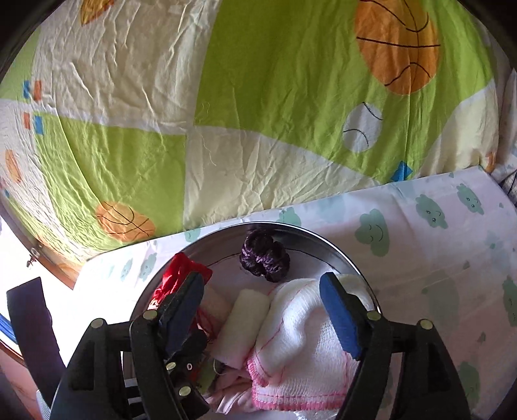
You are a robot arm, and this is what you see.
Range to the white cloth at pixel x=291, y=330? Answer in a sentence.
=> From where the picture was taken, the white cloth at pixel x=291, y=330 is about 119 millimetres away.
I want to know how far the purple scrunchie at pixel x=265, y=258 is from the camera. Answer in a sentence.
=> From the lens, the purple scrunchie at pixel x=265, y=258 is about 201 millimetres away.
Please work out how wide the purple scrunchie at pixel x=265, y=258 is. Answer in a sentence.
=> A gripper closing on the purple scrunchie at pixel x=265, y=258 needs an opening of about 52 millimetres.
